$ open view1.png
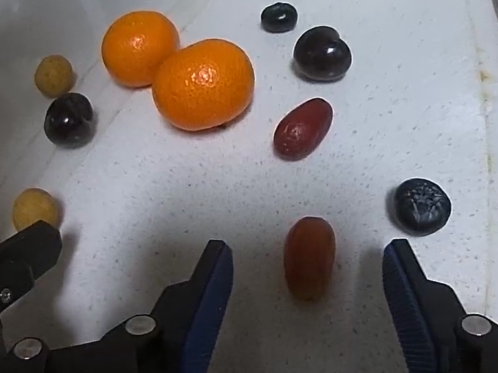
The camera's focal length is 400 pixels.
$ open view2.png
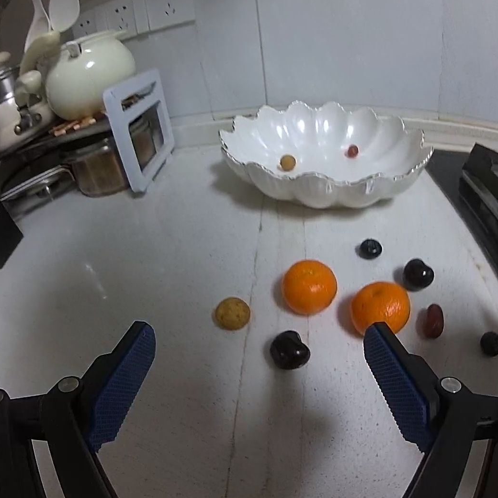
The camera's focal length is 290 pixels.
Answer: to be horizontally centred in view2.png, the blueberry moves left.
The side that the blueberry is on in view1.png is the left.
